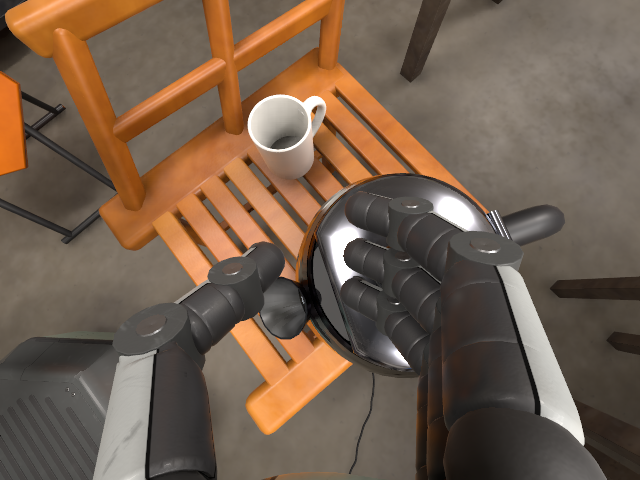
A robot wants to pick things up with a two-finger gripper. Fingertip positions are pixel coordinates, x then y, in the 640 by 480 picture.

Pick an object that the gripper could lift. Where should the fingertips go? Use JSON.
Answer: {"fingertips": [[251, 146], [315, 126]]}

